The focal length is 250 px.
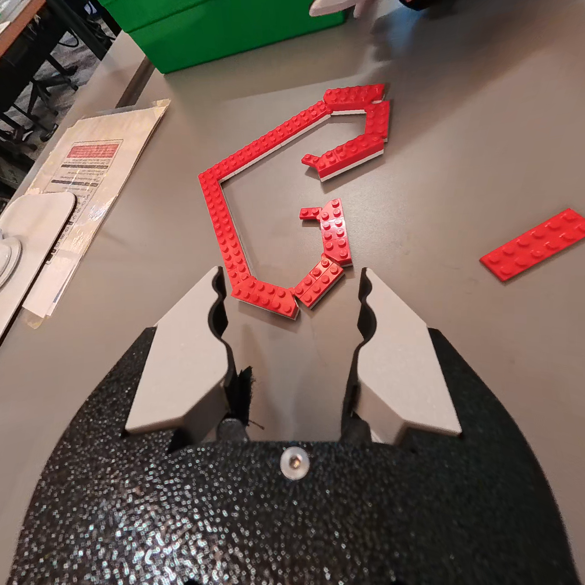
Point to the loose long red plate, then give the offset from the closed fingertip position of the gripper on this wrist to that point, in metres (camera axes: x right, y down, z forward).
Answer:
(535, 243), offset (0.125, -0.010, -0.025)

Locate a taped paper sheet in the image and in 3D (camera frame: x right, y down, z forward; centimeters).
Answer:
(91, 164), at (-26.7, -17.0, 32.7)

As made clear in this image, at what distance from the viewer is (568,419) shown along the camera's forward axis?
0.10 metres

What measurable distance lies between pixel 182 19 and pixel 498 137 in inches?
13.83

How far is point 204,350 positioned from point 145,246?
0.656 feet

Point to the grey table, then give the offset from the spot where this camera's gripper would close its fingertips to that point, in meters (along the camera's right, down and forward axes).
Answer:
[443, 158], offset (0.100, -0.074, 0.011)

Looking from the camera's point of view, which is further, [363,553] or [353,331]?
[353,331]

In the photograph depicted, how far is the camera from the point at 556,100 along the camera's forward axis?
0.495 ft

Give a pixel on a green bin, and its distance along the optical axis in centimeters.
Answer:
[205, 31], 28.3 centimeters

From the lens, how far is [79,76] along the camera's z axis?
290.5cm

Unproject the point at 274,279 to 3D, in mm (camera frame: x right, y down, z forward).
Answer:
(-13, -9, 175)

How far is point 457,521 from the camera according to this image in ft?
0.14

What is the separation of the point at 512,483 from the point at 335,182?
0.18m

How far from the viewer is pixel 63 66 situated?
3.21 m

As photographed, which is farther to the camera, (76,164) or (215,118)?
(76,164)

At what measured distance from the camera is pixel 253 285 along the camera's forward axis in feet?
0.54

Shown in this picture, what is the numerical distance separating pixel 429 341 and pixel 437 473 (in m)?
0.04

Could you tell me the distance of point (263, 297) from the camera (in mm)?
161

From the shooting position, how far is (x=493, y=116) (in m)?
0.16

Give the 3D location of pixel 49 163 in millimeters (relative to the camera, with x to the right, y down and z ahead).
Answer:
(-371, -197, 375)
